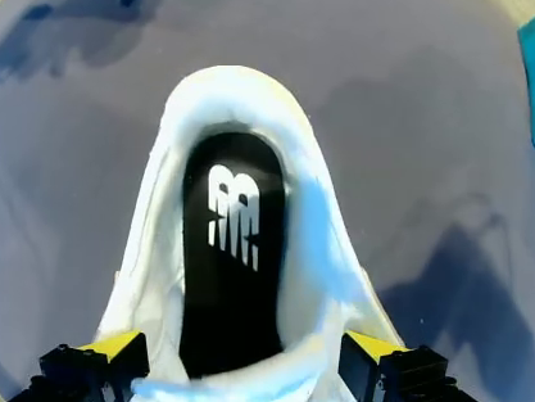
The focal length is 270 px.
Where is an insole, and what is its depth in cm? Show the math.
Position in the image: (234, 181)
Endpoints: (184, 255), (281, 257)
Size in pixels = √((281 - 184)² + (257 - 255)²) = 97 px
Real size ≈ 5.6 cm
Depth = focal length × real size / size in pixels = 270 × 5.6 / 97 = 15.6 cm
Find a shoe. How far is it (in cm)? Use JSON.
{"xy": [243, 281], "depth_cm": 15.3}
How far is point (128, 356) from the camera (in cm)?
8.7
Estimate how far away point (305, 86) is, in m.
0.19
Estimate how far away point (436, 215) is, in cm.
19.0
